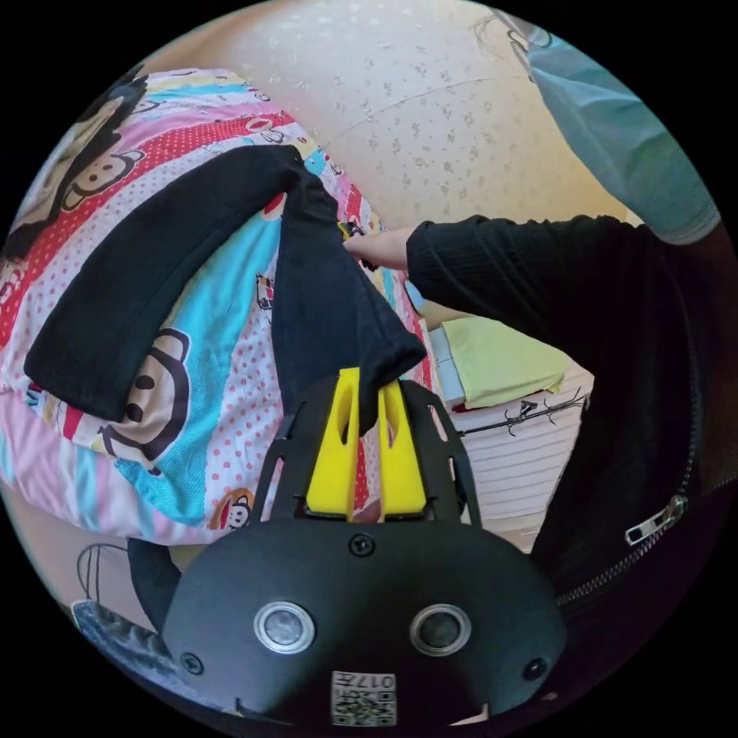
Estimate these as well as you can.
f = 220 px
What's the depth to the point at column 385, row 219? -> 135.2cm
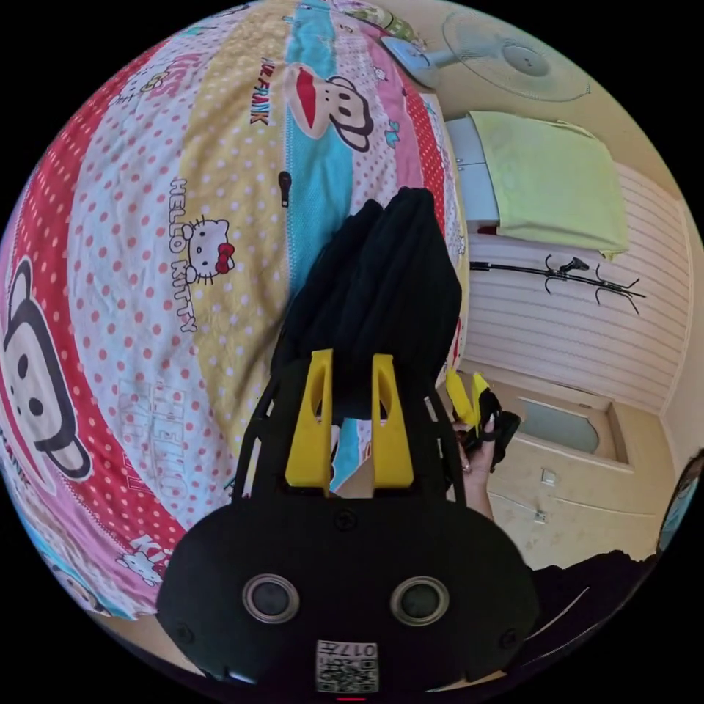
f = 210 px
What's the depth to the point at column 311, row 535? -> 4.2cm
